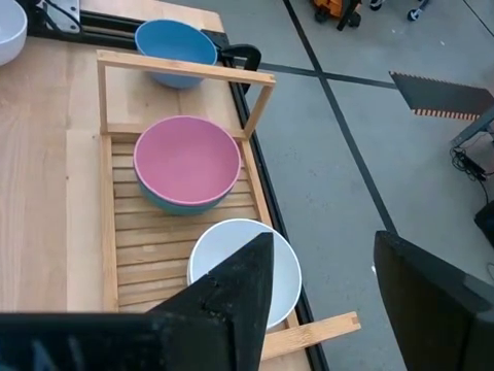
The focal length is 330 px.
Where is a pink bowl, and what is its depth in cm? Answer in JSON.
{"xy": [187, 158], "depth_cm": 52.3}
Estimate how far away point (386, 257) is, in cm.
9.4
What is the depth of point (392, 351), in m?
1.468
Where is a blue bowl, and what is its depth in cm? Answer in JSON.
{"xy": [167, 39], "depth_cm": 66.4}
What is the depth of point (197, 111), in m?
0.652
